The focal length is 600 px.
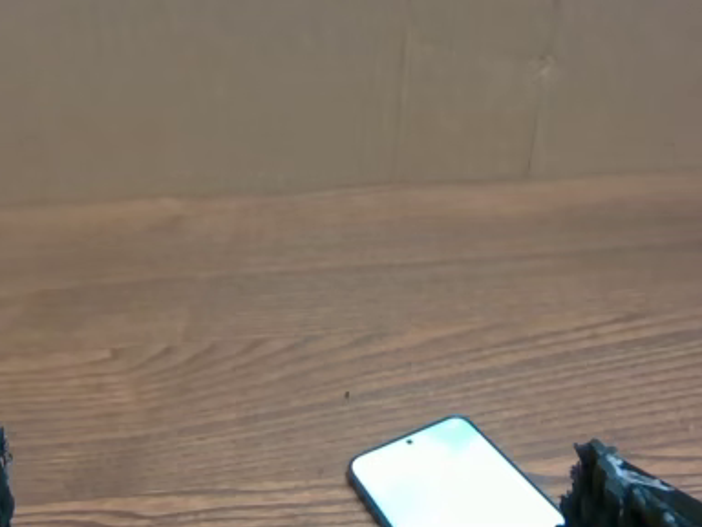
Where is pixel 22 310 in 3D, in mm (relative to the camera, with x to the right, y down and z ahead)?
(-244, 35, 420)

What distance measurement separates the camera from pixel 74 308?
0.424 metres

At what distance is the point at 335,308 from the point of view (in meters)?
0.434

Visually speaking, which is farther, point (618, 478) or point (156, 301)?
point (156, 301)

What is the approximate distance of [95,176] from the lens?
580 mm

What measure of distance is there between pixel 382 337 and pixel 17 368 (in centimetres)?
24.0

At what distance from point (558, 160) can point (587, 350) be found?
31.7cm

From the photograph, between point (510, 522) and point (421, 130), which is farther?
point (421, 130)

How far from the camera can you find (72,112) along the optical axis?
1.795ft

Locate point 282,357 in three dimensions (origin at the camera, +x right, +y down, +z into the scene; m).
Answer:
(-0.045, 0.061, 0.382)

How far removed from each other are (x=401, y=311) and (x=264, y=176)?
9.92 inches

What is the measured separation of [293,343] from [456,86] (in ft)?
1.116

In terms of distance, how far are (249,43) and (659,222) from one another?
411 mm

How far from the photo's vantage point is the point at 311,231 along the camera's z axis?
0.540m

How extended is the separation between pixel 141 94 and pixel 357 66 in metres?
0.208

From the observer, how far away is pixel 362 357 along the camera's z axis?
38.5 cm

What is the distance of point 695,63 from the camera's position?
25.09 inches

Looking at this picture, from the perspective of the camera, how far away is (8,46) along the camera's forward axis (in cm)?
51.0

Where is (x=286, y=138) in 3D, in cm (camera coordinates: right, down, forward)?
(-6.6, -12.6, 59.7)

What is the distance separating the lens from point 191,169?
1.950 ft

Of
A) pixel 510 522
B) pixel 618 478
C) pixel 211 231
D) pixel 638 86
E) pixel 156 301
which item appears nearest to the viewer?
pixel 618 478

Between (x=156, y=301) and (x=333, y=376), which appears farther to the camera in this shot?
(x=156, y=301)

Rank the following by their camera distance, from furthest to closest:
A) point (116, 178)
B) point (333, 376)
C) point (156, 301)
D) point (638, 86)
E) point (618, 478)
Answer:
point (638, 86) → point (116, 178) → point (156, 301) → point (333, 376) → point (618, 478)
